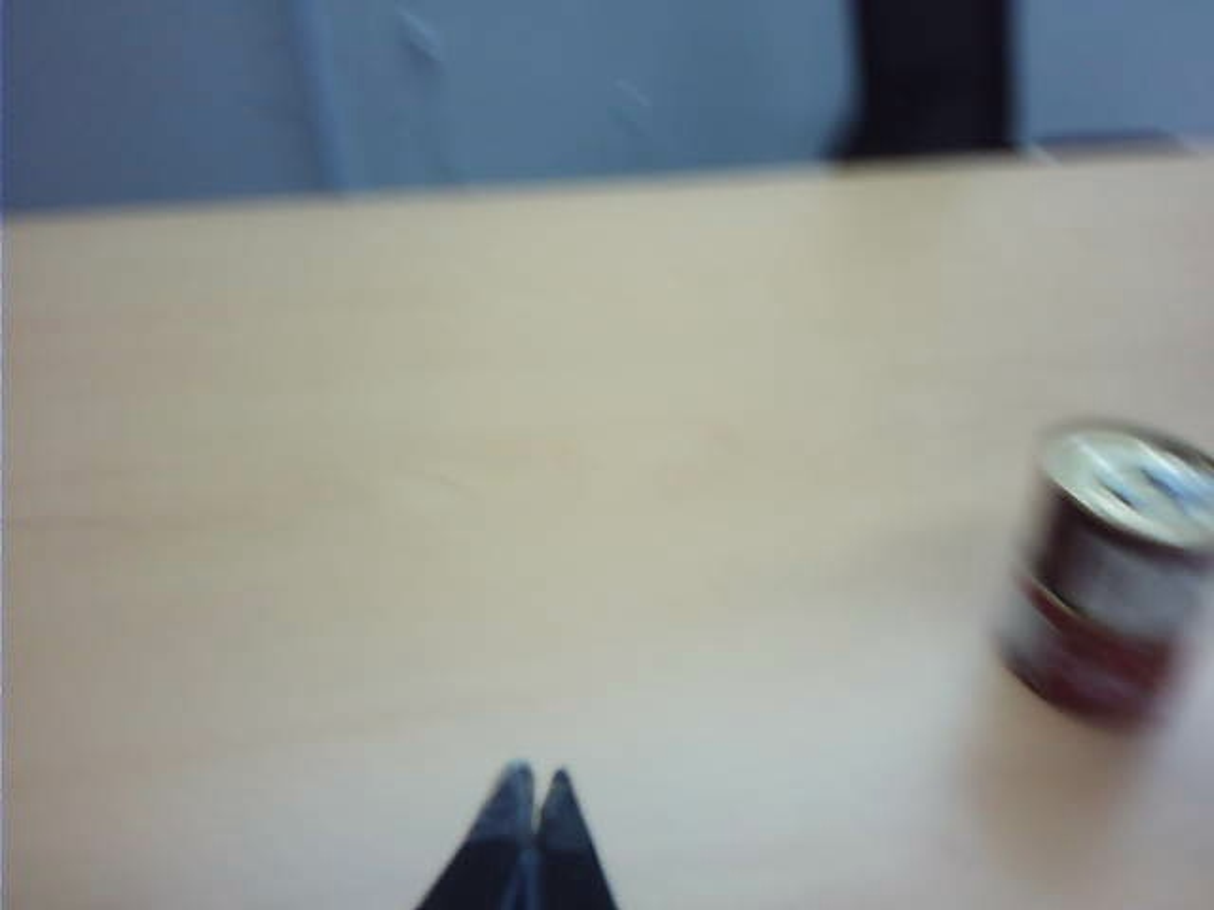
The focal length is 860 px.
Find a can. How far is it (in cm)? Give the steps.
Pixel: (1114, 567)
Endpoints: (1081, 713), (1144, 429)
Apparent span = √((1144 − 1081)² + (713 − 429)²) = 291 px
Physical span ≈ 9.2 cm
Depth = focal length × physical span ÷ apparent span = 860 × 9.2 ÷ 291 = 27.2 cm
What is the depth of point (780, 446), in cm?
40.1
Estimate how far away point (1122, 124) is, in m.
2.223
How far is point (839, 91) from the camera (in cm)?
197.5
